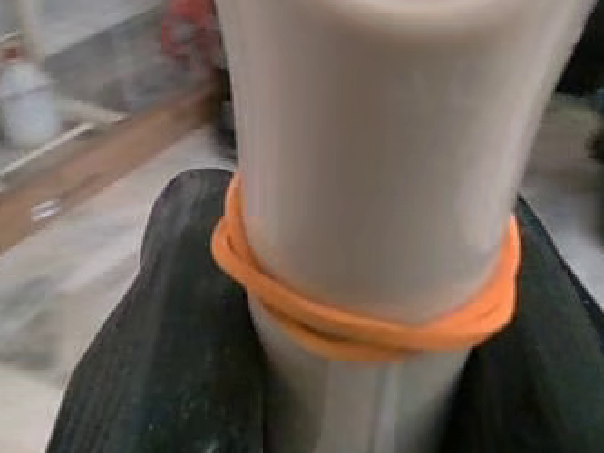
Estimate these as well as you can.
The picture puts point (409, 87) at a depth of 5.8 cm.
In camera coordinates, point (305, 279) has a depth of 6.1 cm.
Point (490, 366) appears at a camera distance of 6.8 cm.
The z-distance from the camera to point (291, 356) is 6.4 cm.
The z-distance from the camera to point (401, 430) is 7.0 cm.
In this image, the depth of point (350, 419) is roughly 6.8 cm.
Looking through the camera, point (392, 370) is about 6.3 cm away.
